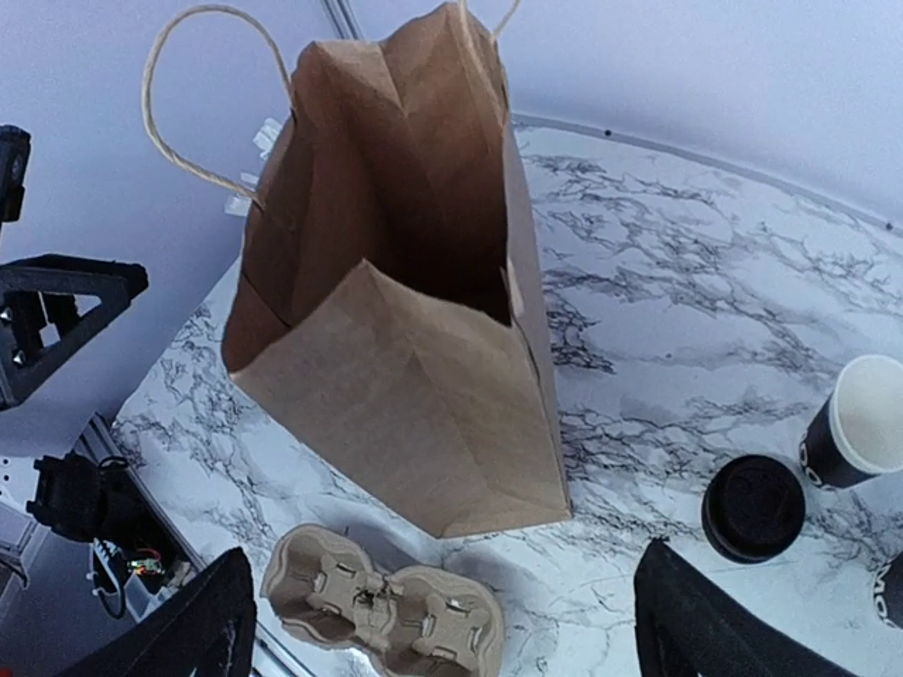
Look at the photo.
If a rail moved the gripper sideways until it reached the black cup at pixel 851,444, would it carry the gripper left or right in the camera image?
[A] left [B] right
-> B
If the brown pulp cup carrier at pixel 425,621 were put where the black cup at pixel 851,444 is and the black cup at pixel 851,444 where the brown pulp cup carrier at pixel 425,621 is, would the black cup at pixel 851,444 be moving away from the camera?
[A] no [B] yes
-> B
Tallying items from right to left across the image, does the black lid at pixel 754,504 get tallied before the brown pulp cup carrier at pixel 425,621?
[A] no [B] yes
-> B
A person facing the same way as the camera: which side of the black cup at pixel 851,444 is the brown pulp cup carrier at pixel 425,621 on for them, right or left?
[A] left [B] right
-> A
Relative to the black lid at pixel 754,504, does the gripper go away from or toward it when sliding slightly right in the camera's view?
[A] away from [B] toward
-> B
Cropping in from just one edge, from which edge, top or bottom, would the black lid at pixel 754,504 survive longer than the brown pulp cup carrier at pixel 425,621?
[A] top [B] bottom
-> B
